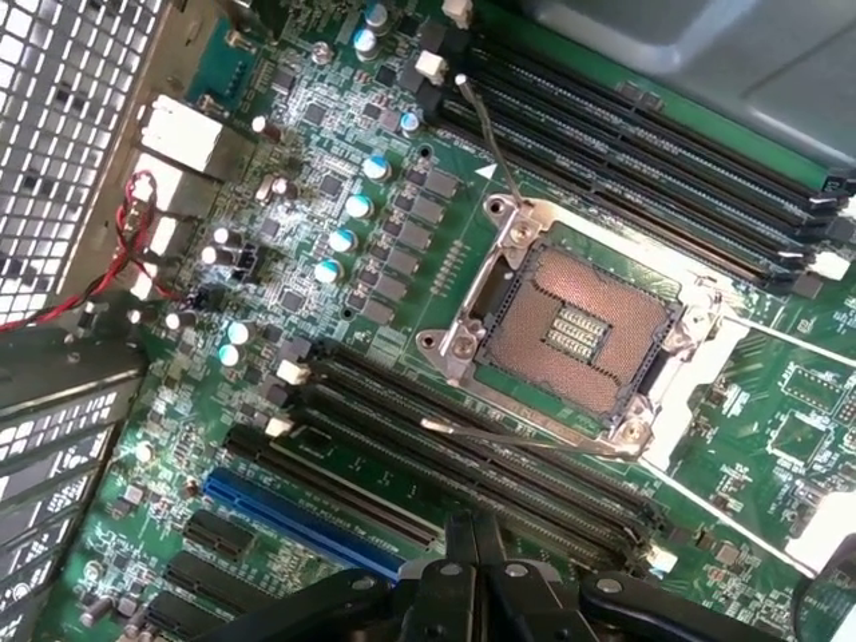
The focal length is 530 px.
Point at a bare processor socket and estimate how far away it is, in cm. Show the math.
Position in the image: (577, 328)
Opposite edges: (475, 278), (696, 387)
Size in the image = √((696 − 475)² + (387 − 278)²) = 246 px
Actual size ≈ 8.7 cm
Distance = focal length × actual size ÷ size in the image = 530 × 8.7 ÷ 246 = 18.7 cm
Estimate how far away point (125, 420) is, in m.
0.215
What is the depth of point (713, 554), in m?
0.202
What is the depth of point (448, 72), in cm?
18.0
